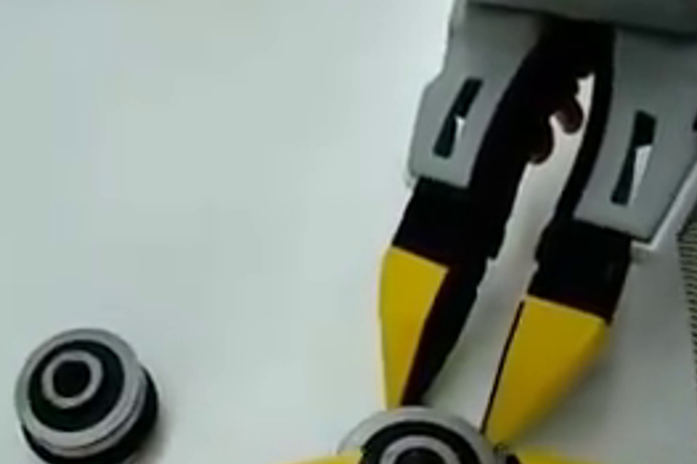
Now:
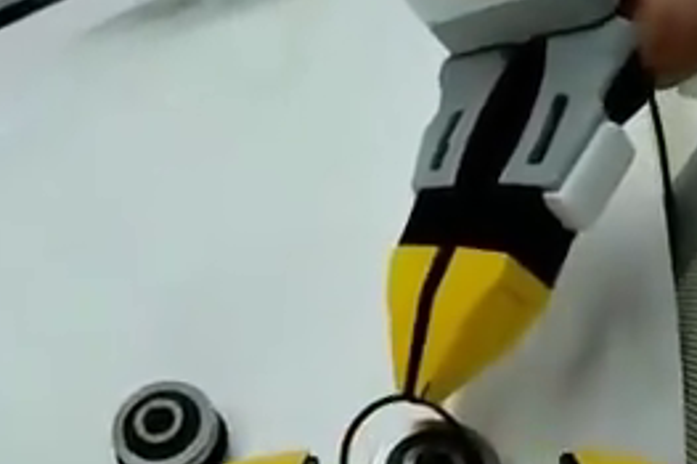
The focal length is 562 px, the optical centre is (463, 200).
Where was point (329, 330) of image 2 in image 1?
[285, 279]
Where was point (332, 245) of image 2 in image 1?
[292, 181]
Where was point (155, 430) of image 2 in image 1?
[66, 392]
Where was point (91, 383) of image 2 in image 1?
[1, 327]
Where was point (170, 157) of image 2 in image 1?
[117, 75]
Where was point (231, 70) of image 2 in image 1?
out of view
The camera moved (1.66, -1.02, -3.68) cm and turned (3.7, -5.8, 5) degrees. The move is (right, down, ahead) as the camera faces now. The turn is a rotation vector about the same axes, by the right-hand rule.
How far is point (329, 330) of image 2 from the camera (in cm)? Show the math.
Match in image 1: (285, 279)
Lens distortion: too large to triangulate
Estimated depth ≈ 23.3 cm
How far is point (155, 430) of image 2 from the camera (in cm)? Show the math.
Match in image 1: (66, 392)
Lens distortion: too large to triangulate
Estimated depth ≈ 16.2 cm
